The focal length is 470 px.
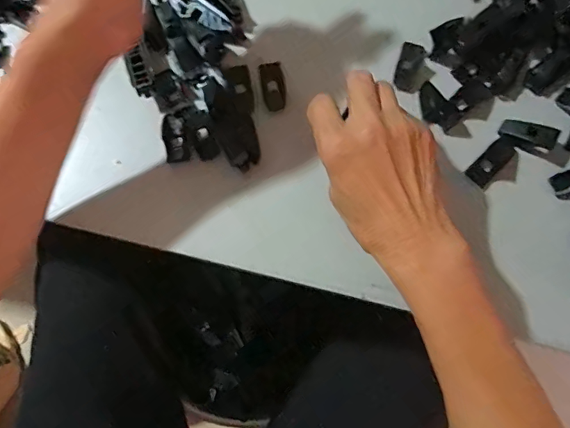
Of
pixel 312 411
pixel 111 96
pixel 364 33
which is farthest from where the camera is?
pixel 111 96

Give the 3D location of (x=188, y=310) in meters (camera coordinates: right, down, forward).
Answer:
(-0.110, 0.109, 0.527)

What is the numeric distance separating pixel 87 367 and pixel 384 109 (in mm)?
404

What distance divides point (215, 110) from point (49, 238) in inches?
9.29

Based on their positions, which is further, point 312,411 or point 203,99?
point 312,411

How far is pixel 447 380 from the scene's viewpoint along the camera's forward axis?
292mm

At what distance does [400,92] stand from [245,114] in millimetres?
124

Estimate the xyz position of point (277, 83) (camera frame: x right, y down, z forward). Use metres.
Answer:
(-0.006, -0.106, 0.377)

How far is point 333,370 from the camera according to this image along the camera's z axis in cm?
50.5

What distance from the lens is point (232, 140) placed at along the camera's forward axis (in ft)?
1.20

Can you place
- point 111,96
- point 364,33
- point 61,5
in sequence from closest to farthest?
point 61,5, point 364,33, point 111,96

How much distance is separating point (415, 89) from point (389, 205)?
13.7 cm

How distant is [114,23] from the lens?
0.27 m

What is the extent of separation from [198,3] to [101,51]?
134 millimetres

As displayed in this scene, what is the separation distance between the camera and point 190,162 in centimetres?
36.1

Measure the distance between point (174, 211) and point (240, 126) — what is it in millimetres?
85

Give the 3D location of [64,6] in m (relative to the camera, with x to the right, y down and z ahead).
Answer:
(-0.118, -0.112, 0.251)

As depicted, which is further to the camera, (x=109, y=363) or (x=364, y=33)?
(x=109, y=363)

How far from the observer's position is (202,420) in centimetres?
49.7

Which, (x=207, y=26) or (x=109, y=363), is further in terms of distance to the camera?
(x=109, y=363)

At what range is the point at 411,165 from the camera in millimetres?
284

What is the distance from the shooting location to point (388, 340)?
0.50 meters

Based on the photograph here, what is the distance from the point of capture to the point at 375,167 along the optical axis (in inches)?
11.09
